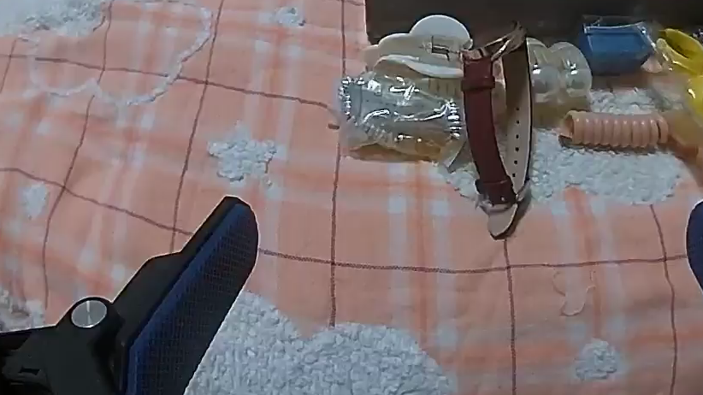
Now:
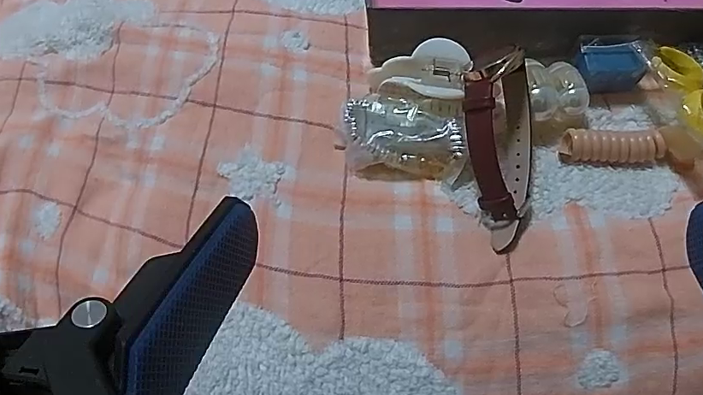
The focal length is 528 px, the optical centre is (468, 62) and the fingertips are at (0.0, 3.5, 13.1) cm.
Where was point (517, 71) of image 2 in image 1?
[518, 50]
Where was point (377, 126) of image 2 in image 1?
[372, 105]
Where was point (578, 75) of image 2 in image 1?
[581, 56]
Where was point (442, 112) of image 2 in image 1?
[440, 91]
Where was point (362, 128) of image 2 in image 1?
[357, 107]
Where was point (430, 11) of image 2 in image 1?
out of view
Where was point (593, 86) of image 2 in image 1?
[595, 68]
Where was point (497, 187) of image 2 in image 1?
[495, 170]
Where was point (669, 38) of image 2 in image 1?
[674, 21]
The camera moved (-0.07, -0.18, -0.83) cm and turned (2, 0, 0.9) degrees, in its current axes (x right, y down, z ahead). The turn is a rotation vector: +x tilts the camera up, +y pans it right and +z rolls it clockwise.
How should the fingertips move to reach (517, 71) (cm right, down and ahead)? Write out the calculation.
In image 1: (518, 50)
Lens distortion: small
With the camera's turn undone = (518, 50) rotated by (-2, 0, -0.9) degrees = (518, 68)
Parallax in y = 68 - 71 = -3 px, too small to triangulate
Depth by eye ≈ 26.9 cm
Right of the camera = (x - centre x) * depth / focal length = (517 - 468) * 26.9 / 528 = 2.5 cm
Down from the camera = (y - centre y) * depth / focal length = (71 - 62) * 26.9 / 528 = 0.5 cm
Offset = (right, down, depth) - fingertips = (2.5, 0.5, 26.9) - (0.0, 3.5, 13.1) = (2.5, -3.0, 13.8) cm
Would closing now pinch that exact spot? no
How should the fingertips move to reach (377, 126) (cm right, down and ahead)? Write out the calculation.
In image 1: (372, 105)
Lens distortion: small
With the camera's turn undone = (372, 105) rotated by (-2, 0, -0.9) degrees = (372, 125)
Parallax in x = 372 - 377 = -5 px, too small to triangulate
Depth by eye ≈ 25.4 cm
Right of the camera = (x - centre x) * depth / focal length = (377 - 468) * 25.4 / 528 = -4.4 cm
Down from the camera = (y - centre y) * depth / focal length = (126 - 62) * 25.4 / 528 = 3.1 cm
Offset = (right, down, depth) - fingertips = (-4.4, 3.1, 25.4) - (0.0, 3.5, 13.1) = (-4.4, -0.4, 12.3) cm
Would closing now pinch that exact spot? no
